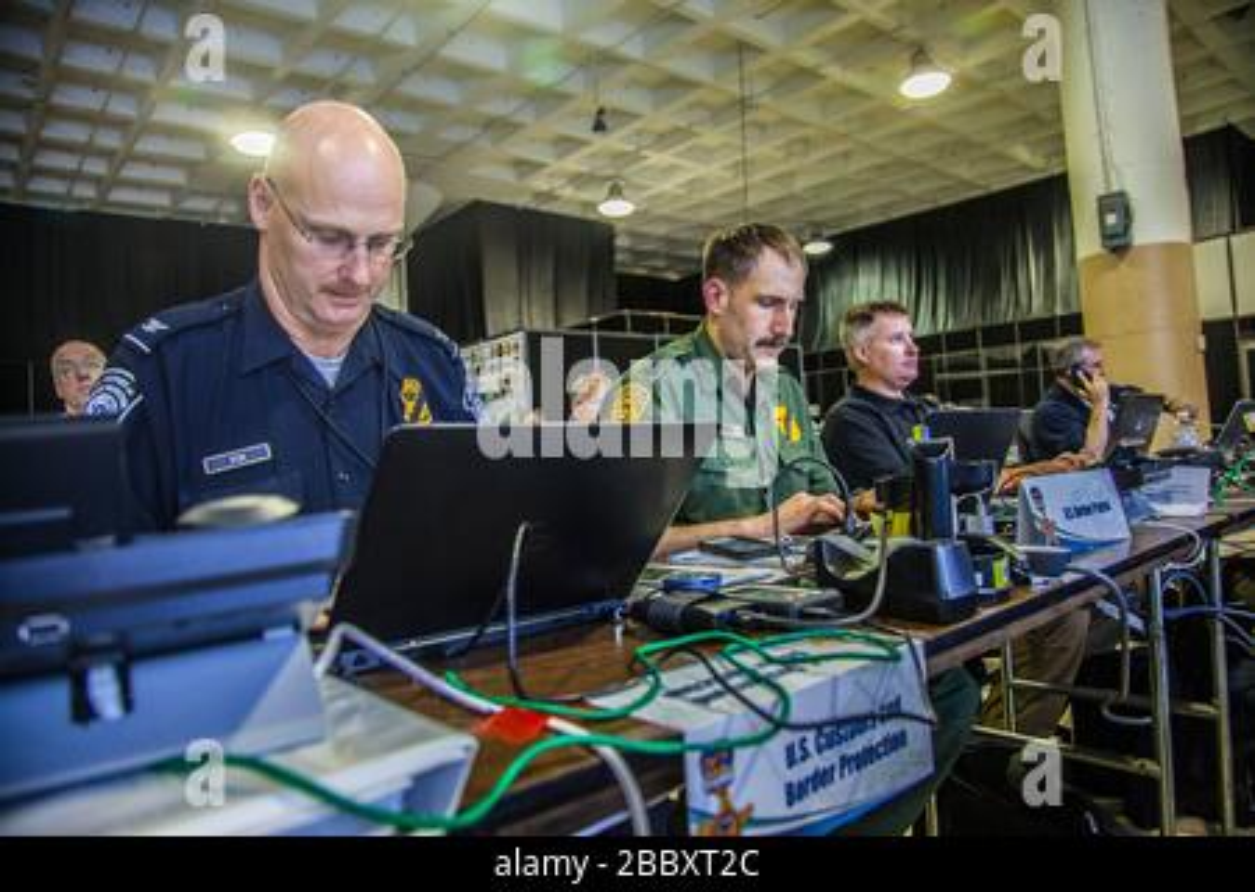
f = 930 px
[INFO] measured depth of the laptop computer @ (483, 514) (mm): 803
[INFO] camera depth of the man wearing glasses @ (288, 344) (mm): 1209
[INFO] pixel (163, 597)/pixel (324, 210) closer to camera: pixel (163, 597)
